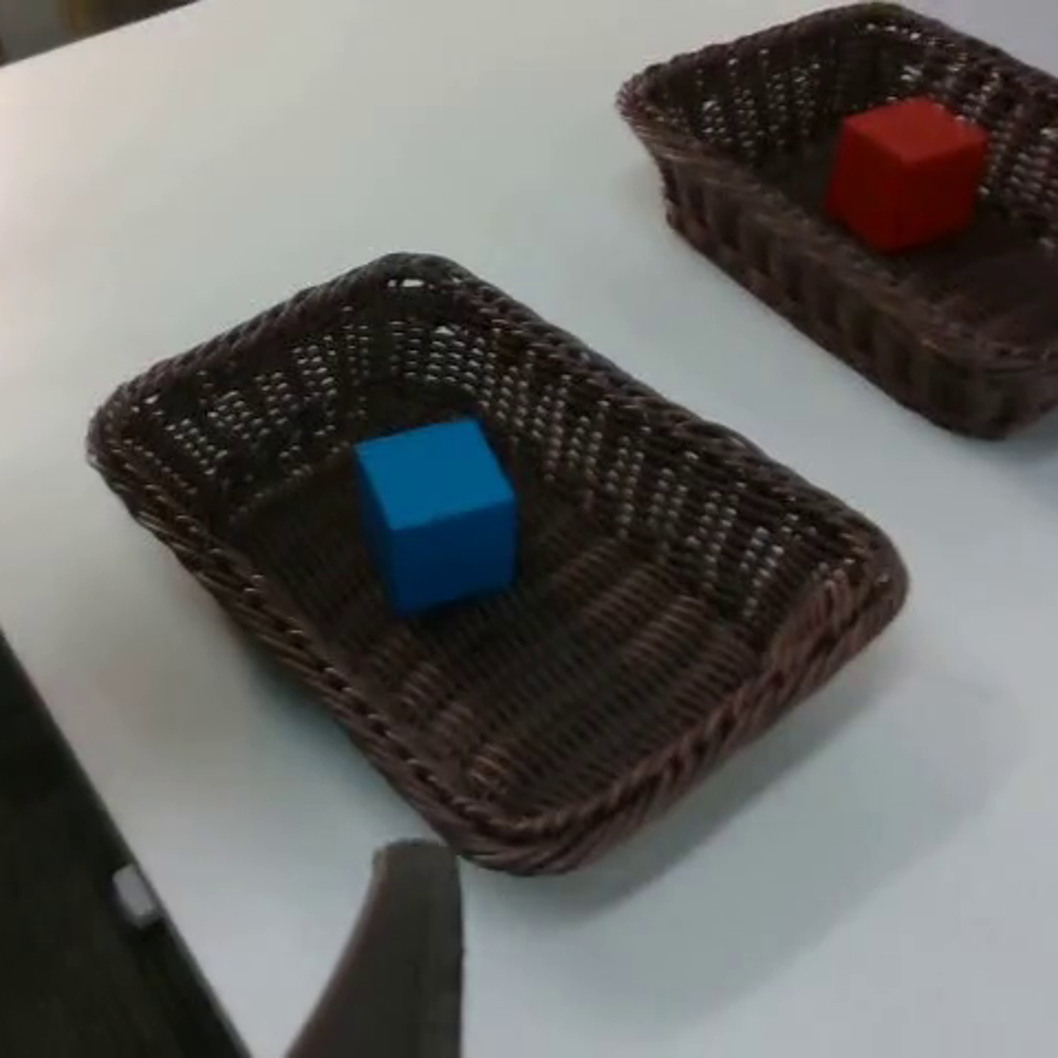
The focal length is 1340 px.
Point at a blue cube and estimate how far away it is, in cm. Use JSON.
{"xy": [433, 486], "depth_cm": 50.5}
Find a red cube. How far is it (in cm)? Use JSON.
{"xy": [909, 170], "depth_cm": 62.8}
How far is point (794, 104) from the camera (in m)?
0.736
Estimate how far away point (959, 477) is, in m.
0.577
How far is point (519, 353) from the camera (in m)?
0.575
